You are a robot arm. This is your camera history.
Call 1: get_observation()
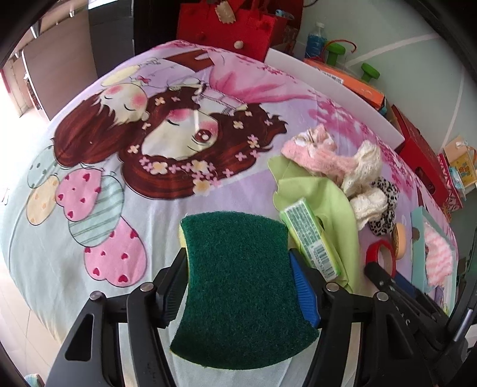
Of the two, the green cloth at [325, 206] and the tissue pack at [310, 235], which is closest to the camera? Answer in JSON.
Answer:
{"estimate": "tissue pack"}
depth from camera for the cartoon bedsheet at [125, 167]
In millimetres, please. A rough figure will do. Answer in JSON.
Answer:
{"estimate_mm": 159}
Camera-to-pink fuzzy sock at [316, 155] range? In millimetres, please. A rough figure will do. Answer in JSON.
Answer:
{"estimate_mm": 153}
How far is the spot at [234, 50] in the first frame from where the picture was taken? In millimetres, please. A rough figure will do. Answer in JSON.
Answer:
{"estimate_mm": 351}
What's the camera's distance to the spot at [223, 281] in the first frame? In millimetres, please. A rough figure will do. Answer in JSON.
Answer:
{"estimate_mm": 90}
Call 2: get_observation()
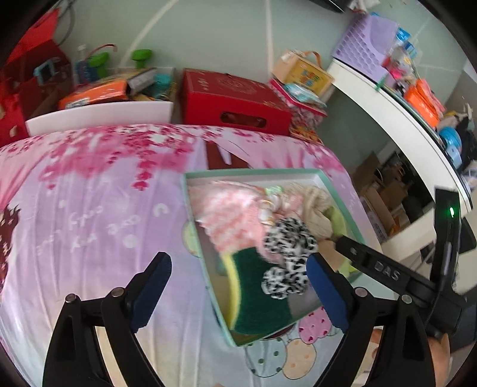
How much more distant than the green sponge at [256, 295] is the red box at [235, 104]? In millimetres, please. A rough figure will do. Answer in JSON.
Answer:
{"estimate_mm": 270}
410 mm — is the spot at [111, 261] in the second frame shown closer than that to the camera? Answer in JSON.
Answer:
{"estimate": true}
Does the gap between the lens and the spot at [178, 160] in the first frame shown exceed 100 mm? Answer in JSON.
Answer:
{"estimate": true}
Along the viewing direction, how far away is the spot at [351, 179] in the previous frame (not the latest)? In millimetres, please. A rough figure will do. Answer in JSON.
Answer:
{"estimate_mm": 147}
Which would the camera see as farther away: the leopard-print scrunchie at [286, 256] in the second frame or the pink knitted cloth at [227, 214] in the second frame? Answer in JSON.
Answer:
{"estimate": "pink knitted cloth"}
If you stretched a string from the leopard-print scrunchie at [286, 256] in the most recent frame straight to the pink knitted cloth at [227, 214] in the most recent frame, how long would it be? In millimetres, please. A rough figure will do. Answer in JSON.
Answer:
{"estimate_mm": 103}
